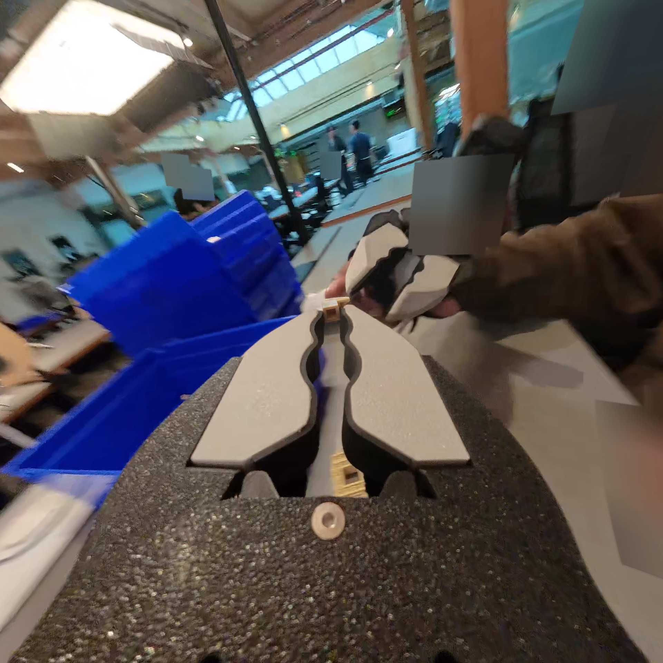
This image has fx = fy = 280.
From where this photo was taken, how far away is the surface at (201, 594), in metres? 0.041
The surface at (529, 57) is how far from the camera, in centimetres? 322.4
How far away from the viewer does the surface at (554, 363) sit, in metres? 0.288
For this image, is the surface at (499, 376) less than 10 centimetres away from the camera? no
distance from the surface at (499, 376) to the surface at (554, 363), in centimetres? 5.4
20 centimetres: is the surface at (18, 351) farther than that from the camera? yes
